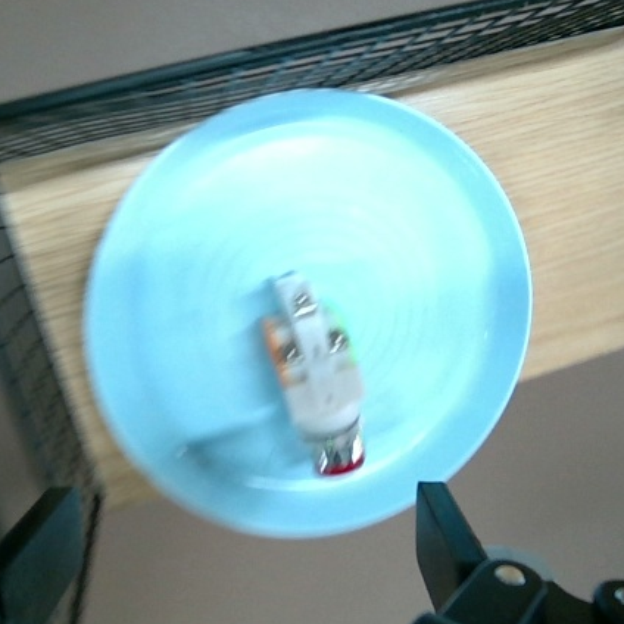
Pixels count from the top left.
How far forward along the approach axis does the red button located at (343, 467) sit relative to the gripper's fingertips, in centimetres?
About 6 centimetres
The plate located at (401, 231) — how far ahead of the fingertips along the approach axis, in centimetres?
About 9 centimetres
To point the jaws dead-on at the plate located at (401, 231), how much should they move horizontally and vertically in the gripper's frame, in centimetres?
6 centimetres right, then 8 centimetres up
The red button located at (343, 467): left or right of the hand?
Right
